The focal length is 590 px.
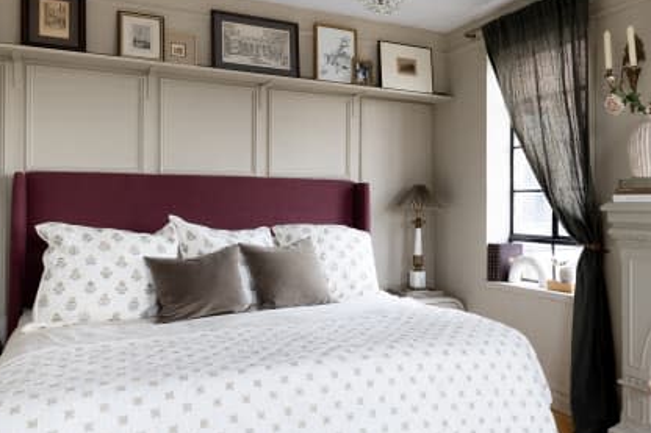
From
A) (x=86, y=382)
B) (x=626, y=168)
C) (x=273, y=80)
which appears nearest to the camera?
(x=86, y=382)

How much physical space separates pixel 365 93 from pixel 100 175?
1777mm

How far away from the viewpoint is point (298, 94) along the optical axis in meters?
4.21

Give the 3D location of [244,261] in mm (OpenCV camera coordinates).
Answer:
(-400, 238, 3221)

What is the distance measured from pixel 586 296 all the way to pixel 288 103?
7.69 ft

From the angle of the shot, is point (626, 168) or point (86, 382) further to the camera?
point (626, 168)

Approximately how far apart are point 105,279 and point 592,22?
2.85 m

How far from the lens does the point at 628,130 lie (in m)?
2.89

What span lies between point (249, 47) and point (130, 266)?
5.64ft

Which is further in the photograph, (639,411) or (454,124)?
(454,124)

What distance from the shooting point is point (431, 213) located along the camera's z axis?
4.59m

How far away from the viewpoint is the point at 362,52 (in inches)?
172

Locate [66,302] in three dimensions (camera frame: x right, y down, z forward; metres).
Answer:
(-1.15, 0.39, 2.94)

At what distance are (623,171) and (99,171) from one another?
9.82 feet

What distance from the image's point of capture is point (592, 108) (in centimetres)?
309

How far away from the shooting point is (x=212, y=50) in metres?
3.97

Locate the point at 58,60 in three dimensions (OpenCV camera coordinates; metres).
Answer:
(-1.46, -0.88, 3.63)

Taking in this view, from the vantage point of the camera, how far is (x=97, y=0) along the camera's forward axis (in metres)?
3.77

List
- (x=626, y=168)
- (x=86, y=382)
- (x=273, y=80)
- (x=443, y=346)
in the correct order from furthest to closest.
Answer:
(x=273, y=80)
(x=626, y=168)
(x=443, y=346)
(x=86, y=382)

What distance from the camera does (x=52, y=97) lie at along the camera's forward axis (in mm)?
3711

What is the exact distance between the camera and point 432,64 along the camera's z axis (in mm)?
4480

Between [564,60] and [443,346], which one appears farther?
[564,60]

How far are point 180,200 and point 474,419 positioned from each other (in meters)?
2.32
